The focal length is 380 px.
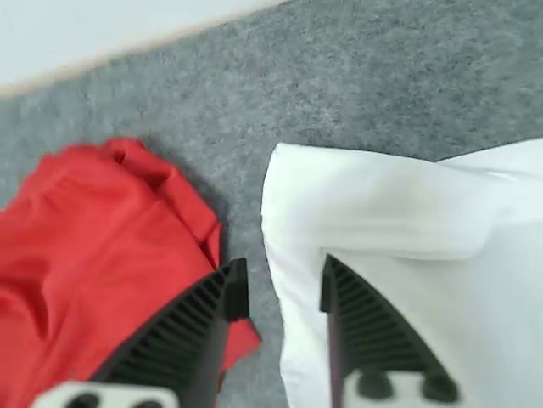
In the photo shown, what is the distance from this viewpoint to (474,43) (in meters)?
0.24

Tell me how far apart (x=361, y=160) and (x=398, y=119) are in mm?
34

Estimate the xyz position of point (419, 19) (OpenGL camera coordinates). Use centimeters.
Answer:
(9.7, 12.1, -25.0)

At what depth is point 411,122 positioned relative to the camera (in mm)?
230

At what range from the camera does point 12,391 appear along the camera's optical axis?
19.4cm

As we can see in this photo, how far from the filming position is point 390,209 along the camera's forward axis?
217mm

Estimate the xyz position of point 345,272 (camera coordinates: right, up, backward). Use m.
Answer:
(0.025, -0.022, -0.126)

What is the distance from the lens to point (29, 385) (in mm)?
192

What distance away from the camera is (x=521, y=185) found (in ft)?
0.68

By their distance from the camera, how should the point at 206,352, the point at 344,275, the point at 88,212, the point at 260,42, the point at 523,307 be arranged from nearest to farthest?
1. the point at 206,352
2. the point at 344,275
3. the point at 523,307
4. the point at 88,212
5. the point at 260,42

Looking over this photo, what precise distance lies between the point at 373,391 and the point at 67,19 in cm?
30.6

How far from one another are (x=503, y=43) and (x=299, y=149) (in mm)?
139

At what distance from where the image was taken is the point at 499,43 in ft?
0.77

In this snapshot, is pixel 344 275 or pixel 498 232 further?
pixel 498 232

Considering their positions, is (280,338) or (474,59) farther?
(474,59)

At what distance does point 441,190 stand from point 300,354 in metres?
0.12

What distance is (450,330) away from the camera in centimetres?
19.3
